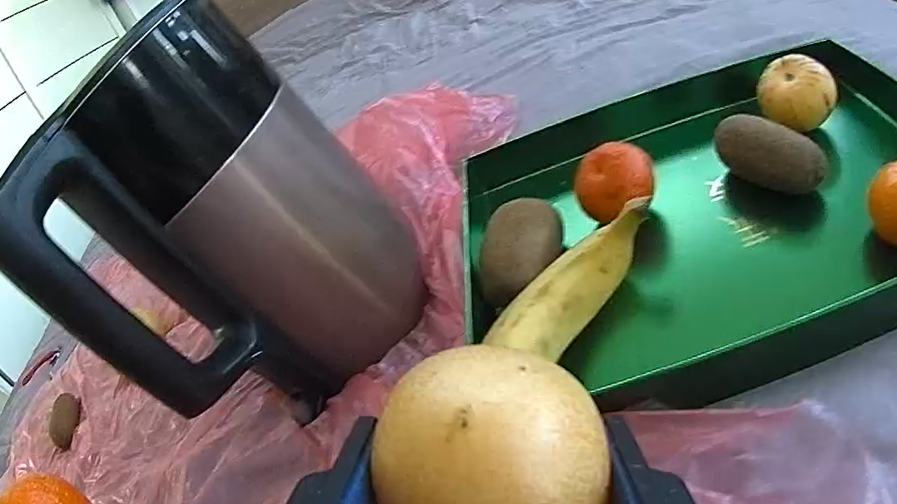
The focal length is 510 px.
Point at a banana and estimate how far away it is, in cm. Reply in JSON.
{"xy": [543, 319], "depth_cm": 21.5}
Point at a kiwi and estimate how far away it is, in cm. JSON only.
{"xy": [760, 150], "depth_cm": 23.7}
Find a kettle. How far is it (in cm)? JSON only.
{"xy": [182, 150], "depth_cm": 18.7}
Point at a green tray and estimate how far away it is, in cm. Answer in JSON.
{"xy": [746, 286], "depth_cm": 21.8}
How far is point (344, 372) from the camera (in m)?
0.29
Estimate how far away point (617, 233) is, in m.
0.24
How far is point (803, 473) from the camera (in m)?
0.13
